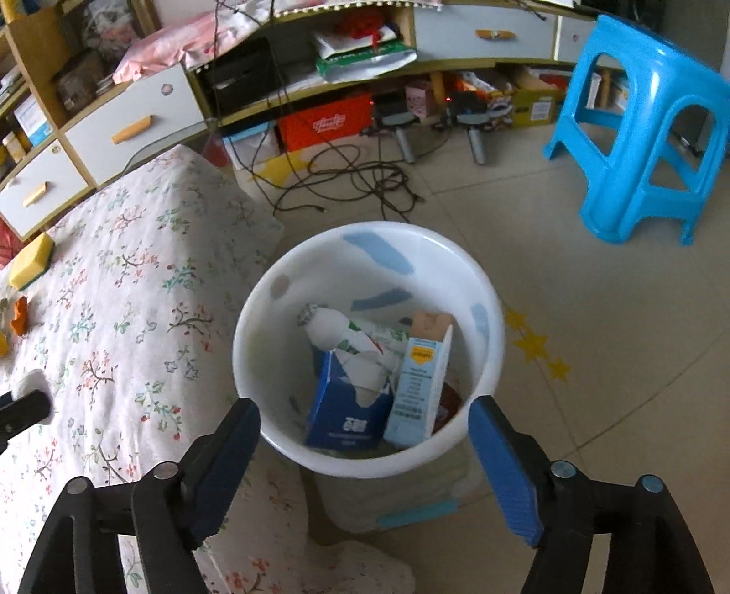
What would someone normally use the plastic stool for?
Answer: Sitting on
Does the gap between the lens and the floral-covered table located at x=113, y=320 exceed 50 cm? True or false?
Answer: false
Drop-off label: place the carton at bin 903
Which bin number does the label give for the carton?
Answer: Bin 903
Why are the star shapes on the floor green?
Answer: They aren't green; they're yellow.
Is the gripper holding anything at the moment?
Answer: No, its two fingers are open and don't appear to be gripping anything.
